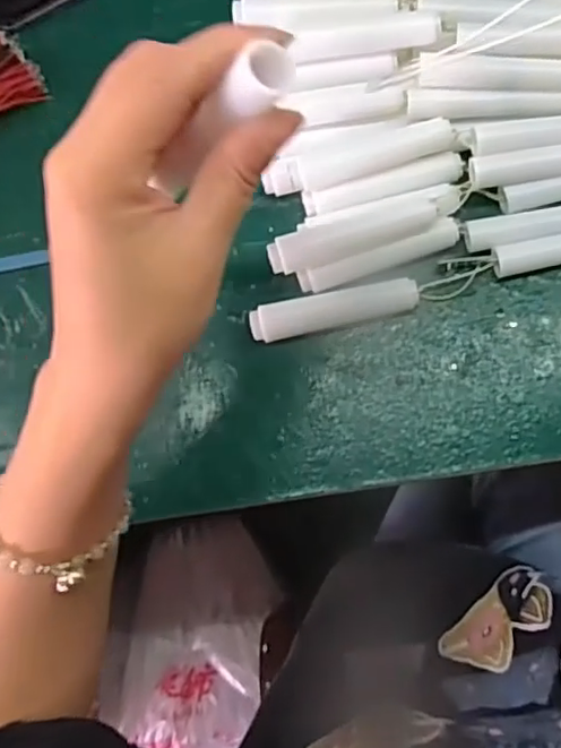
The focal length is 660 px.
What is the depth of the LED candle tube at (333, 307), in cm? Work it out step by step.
Opposite edges: (249, 328), (419, 291)
Real span: about 9.3 cm
Apparent span = sqrt((419 - 249)^2 + (328 - 291)^2) = 174 px
Depth = focal length * real span / apparent span = 660 * 9.3 / 174 = 35.3 cm
